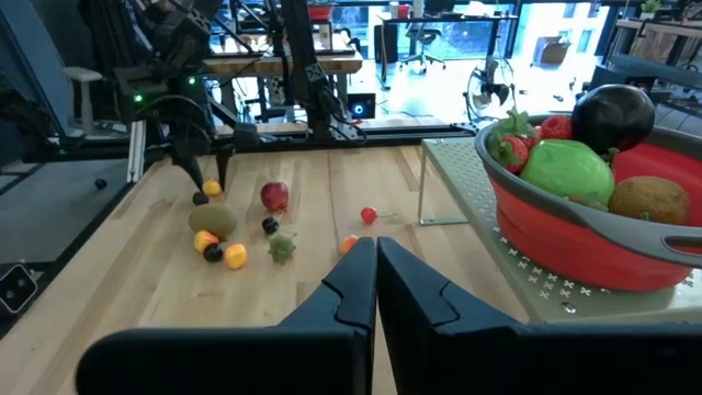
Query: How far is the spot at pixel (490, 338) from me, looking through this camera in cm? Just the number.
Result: 3.9
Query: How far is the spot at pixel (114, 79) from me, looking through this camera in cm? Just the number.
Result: 52.0
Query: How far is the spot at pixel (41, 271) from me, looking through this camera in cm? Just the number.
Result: 45.1
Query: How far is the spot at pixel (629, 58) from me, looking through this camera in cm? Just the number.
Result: 301.5
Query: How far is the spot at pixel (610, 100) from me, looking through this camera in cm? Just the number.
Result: 27.2
